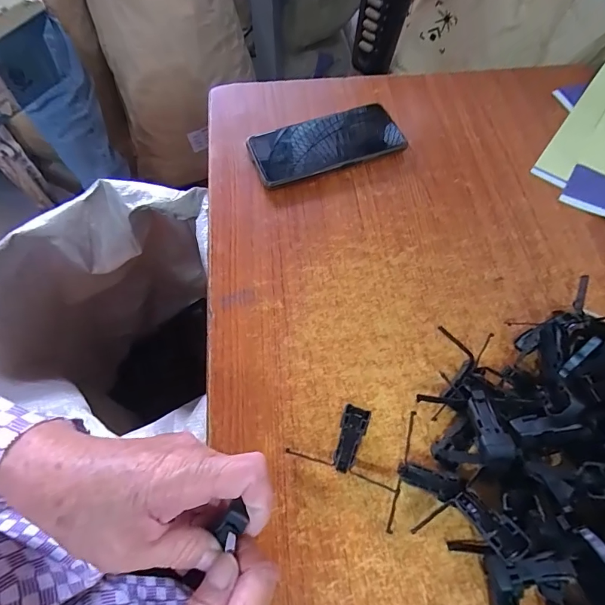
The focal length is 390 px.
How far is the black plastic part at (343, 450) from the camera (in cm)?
29.9
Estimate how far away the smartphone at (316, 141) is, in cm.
44.0
